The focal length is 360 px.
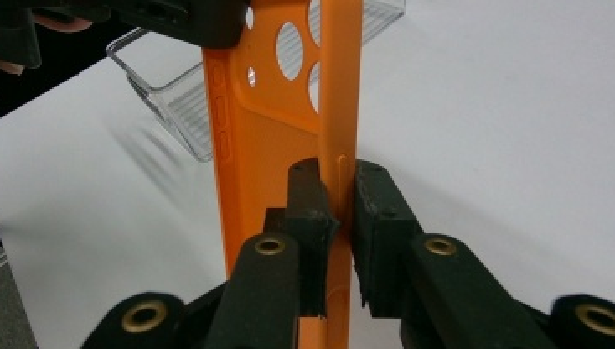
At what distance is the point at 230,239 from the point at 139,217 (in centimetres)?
10.6

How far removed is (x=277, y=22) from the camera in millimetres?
134

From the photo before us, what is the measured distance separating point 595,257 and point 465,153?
0.089 metres

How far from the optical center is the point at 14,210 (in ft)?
0.947

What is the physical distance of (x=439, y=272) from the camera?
0.064 metres

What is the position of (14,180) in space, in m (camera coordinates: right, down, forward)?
(-0.256, 0.005, 0.312)

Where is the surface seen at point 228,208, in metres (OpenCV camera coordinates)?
(-0.041, 0.018, 0.187)

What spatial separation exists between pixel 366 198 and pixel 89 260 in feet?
0.764

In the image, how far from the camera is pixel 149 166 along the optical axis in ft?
0.954

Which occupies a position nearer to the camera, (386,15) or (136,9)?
(136,9)

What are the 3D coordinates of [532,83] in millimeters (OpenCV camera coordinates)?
(167, -68, 269)

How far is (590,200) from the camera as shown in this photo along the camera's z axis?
0.205 meters

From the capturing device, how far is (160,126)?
1.048ft

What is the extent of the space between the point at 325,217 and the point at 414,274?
0.021 metres

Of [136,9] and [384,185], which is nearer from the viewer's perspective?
[384,185]

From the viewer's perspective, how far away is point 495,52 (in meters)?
0.296

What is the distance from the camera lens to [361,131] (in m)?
0.271

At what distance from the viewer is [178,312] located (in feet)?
0.200

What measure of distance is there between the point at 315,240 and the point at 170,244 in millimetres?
191

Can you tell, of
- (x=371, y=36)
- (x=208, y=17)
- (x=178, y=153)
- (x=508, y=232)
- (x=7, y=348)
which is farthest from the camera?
(x=7, y=348)

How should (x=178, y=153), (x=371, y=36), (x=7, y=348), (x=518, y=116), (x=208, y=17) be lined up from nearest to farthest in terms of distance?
(x=208, y=17), (x=518, y=116), (x=178, y=153), (x=371, y=36), (x=7, y=348)

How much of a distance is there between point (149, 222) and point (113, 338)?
0.709ft

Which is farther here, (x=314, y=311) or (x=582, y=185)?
(x=582, y=185)
